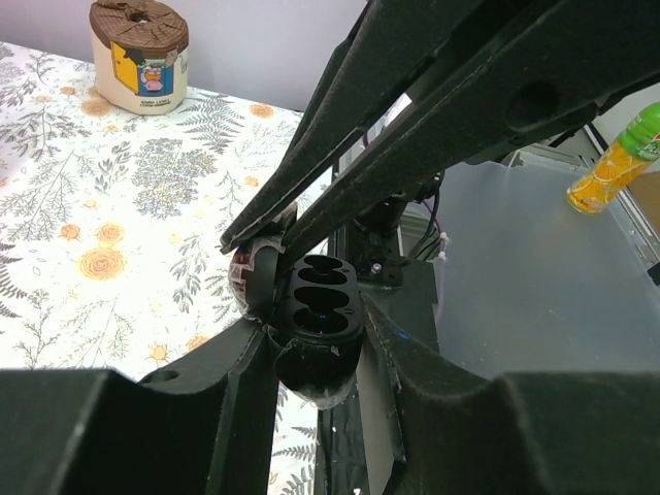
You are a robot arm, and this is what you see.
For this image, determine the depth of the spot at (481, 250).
56.6 centimetres.
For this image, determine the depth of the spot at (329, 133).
9.0 centimetres.
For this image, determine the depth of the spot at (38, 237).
41.3 centimetres.
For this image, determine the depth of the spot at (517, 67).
7.3 centimetres.
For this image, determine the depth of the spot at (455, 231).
58.0 centimetres.
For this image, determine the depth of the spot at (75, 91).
57.8 centimetres.
